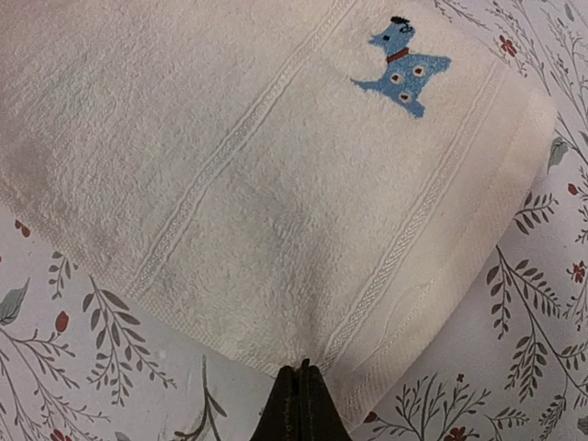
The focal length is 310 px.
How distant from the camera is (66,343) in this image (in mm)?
97

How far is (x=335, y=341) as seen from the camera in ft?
0.344

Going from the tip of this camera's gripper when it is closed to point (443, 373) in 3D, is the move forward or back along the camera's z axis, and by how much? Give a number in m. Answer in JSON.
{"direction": "forward", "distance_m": 0.018}

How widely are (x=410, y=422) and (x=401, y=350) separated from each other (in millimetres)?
37

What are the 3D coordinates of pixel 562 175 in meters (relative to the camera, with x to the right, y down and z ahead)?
(0.150, -0.024, 0.131)

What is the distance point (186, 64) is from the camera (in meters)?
0.108

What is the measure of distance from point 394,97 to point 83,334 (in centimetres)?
15.6

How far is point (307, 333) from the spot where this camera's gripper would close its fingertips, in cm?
1.7

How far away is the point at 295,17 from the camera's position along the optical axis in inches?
4.46

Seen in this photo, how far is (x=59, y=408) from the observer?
0.092m

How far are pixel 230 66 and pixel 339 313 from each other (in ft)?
0.330

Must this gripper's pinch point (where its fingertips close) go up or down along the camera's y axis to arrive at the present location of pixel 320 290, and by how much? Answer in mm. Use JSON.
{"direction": "up", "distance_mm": 27}

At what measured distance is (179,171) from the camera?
10.4 cm

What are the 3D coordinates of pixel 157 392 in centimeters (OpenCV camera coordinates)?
(-5.3, 6.7, 9.9)

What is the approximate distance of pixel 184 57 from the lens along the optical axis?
0.108 m

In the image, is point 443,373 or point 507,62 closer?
point 443,373

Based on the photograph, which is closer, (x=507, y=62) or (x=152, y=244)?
(x=152, y=244)

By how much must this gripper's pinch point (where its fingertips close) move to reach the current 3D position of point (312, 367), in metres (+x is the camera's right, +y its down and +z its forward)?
(0.004, -0.007, -0.005)

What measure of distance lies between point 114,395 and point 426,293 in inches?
5.13

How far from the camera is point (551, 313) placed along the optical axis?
4.72 inches

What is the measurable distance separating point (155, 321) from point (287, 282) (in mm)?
51

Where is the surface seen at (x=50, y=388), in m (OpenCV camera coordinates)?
(-0.107, 0.074, 0.093)

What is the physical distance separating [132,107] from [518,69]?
0.655 ft

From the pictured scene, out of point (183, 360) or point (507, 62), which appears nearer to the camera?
point (183, 360)

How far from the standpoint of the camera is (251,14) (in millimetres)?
112
